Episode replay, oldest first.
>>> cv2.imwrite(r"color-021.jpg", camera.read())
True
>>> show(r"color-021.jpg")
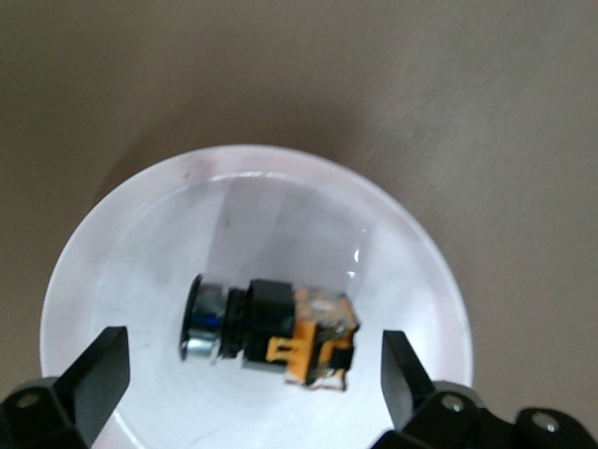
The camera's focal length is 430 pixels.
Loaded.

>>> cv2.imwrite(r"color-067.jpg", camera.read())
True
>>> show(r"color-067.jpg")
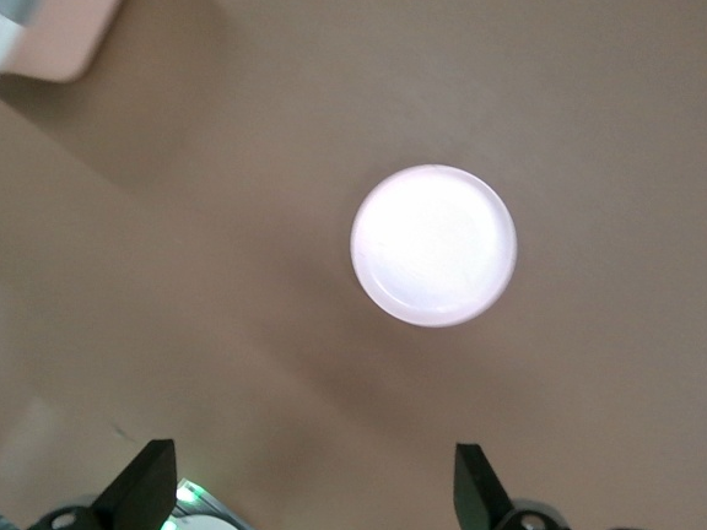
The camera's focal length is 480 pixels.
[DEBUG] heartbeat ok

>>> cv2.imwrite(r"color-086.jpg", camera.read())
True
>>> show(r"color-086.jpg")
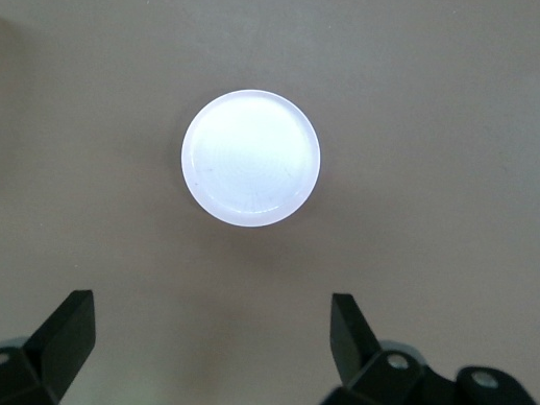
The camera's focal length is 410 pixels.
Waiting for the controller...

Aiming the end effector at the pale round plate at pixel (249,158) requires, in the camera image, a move up.
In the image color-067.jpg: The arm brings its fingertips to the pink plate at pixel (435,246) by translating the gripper 11.3 cm right, 5.5 cm up and 40.7 cm forward.
